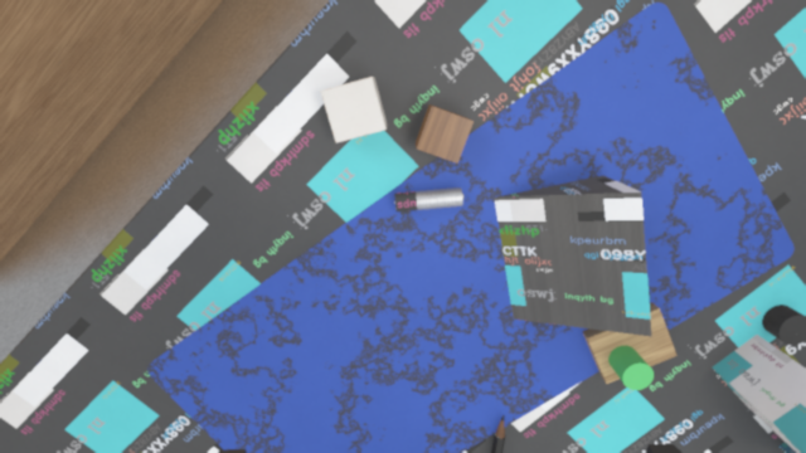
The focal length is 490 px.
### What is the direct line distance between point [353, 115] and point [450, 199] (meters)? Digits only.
0.094

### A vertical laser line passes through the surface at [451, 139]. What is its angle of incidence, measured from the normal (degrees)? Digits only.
0

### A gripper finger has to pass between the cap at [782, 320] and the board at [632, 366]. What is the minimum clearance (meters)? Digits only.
0.077

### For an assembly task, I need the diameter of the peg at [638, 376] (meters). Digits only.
0.024

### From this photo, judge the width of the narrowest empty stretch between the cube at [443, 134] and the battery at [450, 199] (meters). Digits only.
0.022

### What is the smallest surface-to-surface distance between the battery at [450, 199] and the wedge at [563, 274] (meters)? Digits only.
0.025

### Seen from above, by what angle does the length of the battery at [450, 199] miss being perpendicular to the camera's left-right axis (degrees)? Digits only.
86

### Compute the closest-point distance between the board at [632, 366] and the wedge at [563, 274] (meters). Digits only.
0.015

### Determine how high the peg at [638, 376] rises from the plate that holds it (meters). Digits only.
0.027

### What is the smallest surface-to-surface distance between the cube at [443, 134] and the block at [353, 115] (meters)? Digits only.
0.024

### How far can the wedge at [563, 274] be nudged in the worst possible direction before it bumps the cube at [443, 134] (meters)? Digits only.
0.044

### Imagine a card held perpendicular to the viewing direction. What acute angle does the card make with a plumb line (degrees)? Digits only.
74

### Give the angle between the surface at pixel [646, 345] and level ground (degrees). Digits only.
0

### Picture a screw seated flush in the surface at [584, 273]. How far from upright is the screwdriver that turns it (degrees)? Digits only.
36

